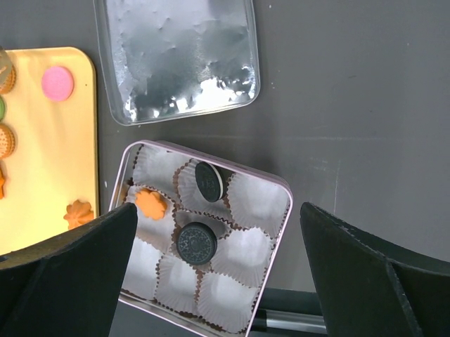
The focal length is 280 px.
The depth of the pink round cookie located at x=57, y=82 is 35.1 cm.
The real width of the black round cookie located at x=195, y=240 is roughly 4.3 cm.
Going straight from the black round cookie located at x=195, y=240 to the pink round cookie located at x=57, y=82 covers 27.0 cm.
